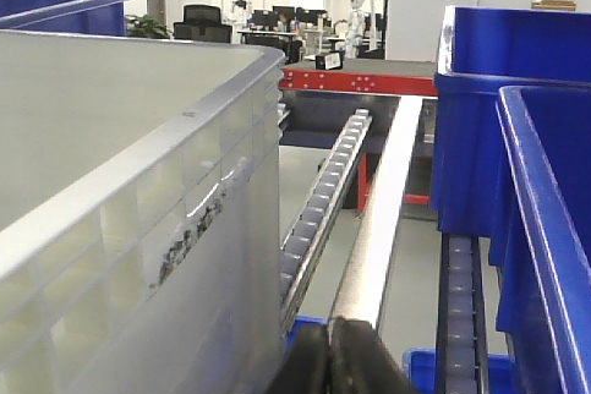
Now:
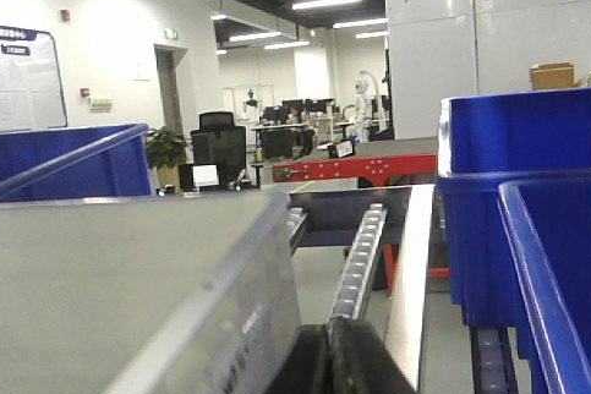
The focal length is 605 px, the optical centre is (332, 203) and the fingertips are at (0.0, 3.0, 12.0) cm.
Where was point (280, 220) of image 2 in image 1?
[272, 76]
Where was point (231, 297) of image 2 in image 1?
[214, 136]
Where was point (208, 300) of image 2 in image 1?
[190, 126]
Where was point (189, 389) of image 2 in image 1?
[159, 213]
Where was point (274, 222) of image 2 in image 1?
[266, 74]
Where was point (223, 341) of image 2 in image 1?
[201, 178]
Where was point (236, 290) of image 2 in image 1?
[219, 131]
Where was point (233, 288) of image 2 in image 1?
[216, 125]
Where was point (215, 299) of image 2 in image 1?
[198, 128]
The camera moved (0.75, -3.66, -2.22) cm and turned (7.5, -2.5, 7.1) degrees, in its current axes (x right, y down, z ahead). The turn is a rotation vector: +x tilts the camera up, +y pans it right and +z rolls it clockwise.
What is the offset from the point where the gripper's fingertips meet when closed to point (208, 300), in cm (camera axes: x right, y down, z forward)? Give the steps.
Same point in image 1: (190, 126)
Lens distortion: small
Corrected for the turn = (190, 126) rotated by (-7.5, 2.5, -7.1) degrees = (215, 222)
Disparity in y = 222 - 300 = -78 px
Pixels from centre = 222 - 203 = 19 px
Depth = (focal length * move down - pixels from centre * move ahead) / disparity = (605 * (-3.66) - 19 * (-2.22)) / (-78) = (-2214.3 - (-42.18)) / (-78) = -2172.12 / (-78) = 27.8 cm
Right of the camera = (x - centre x) * depth / focal length = (208 - 332) * 27.8 / 605 = -5.7 cm
Down from the camera = (y - centre y) * depth / focal length = (300 - 203) * 27.8 / 605 = 4.5 cm
Offset = (right, down, depth) - fingertips = (-5.7, 4.5, 27.8) - (0.0, 3.0, 12.0) = (-5.7, 1.5, 15.8) cm
Would the fingertips close on that exact spot? no
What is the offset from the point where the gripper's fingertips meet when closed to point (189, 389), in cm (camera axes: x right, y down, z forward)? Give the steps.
Same point in image 1: (159, 213)
Lens distortion: small
Corrected for the turn = (159, 213) rotated by (-7.5, 2.5, -7.1) degrees = (193, 312)
Disparity in y = 312 - 389 = -77 px
Pixels from centre = 312 - 203 = 109 px
Depth = (focal length * move down - pixels from centre * move ahead) / disparity = (605 * (-3.66) - 109 * (-2.22)) / (-77) = (-2214.3 - (-241.98)) / (-77) = -1972.32 / (-77) = 25.6 cm
Right of the camera = (x - centre x) * depth / focal length = (189 - 332) * 25.6 / 605 = -6.1 cm
Down from the camera = (y - centre y) * depth / focal length = (389 - 203) * 25.6 / 605 = 7.9 cm
Offset = (right, down, depth) - fingertips = (-6.1, 7.9, 25.6) - (0.0, 3.0, 12.0) = (-6.1, 4.9, 13.6) cm
Would the fingertips close on that exact spot? no
